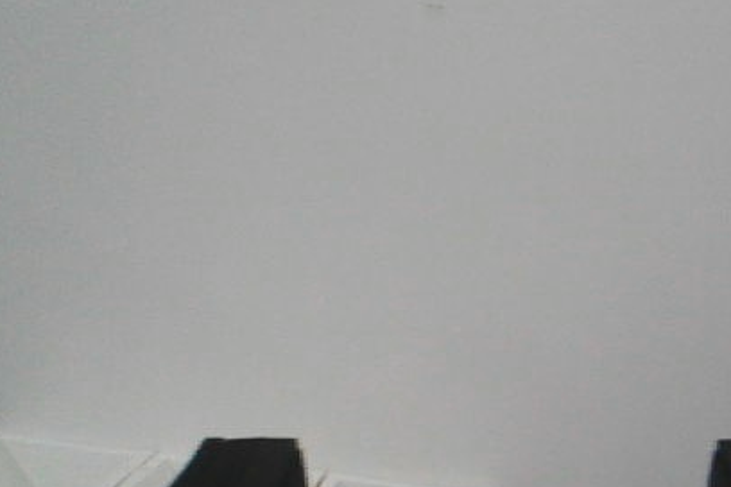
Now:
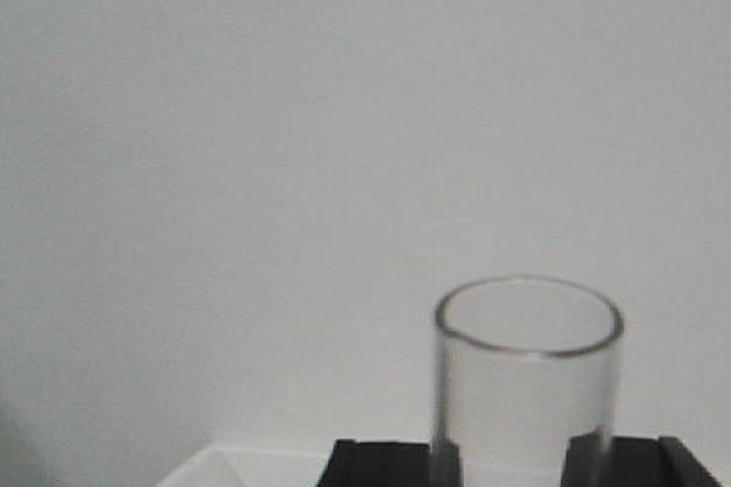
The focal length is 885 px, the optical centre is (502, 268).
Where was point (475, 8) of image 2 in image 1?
[259, 107]
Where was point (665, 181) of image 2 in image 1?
[389, 253]
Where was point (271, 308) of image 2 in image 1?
[64, 320]
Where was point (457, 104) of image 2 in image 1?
[238, 176]
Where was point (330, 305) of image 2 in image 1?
[116, 322]
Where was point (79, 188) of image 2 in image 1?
out of view
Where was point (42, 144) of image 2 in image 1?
out of view
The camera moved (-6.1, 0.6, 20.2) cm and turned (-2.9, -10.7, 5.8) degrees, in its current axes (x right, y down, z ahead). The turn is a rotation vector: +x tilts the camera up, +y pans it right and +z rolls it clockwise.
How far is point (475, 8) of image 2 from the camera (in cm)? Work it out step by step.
Same point in image 1: (259, 107)
Lens distortion: small
Without the rotation = (259, 107) rotated by (2.9, 10.7, -5.8) degrees = (412, 83)
Shift in y = 83 − 8 = 75 px
Pixels from centre = 83 − 268 = -185 px
Depth = (focal length × move down − pixels from centre × move ahead) ÷ shift = (885 × 0.6 − (-185) × 20.2) ÷ 75 = (531 − (-3737)) ÷ 75 = 4268 ÷ 75 = 56.9 cm
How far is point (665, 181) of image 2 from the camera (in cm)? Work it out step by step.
Same point in image 1: (389, 253)
Lens distortion: small
Without the rotation = (389, 253) rotated by (2.9, 10.7, -5.8) degrees = (551, 211)
Shift in x = 551 − 665 = -114 px
Pixels from centre = 551 − 502 = 49 px
Depth = (focal length × move right − pixels from centre × move ahead) ÷ shift = (885 × (-6.1) − 49 × 20.2) ÷ (-114) = (-5398.5 − 989.8) ÷ (-114) = -6388.3 ÷ (-114) = 56.0 cm
